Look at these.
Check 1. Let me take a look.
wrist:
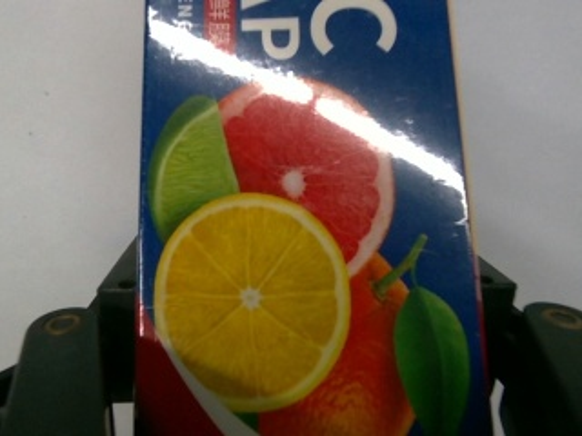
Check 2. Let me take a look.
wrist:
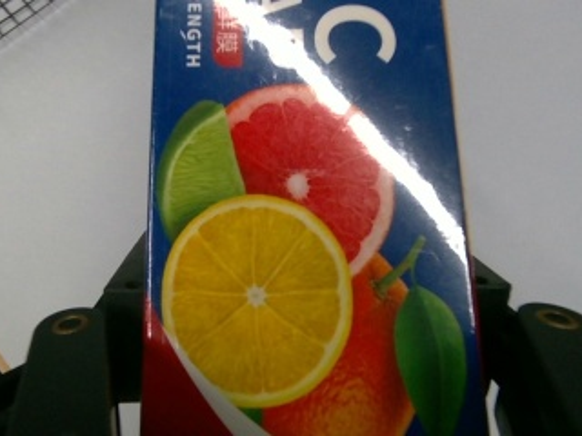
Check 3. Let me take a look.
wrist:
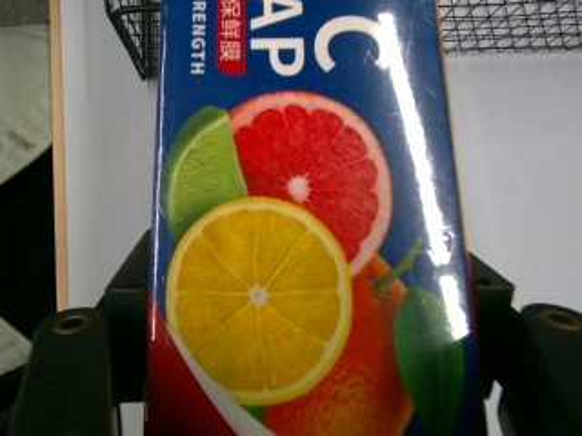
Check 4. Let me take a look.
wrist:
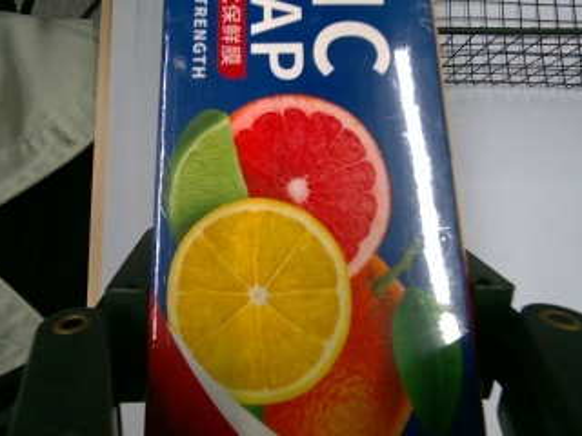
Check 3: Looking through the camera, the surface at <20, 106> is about 31.7 cm away.
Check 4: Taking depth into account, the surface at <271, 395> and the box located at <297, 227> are 3.0 cm apart.
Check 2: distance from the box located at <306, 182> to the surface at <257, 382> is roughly 3.7 cm
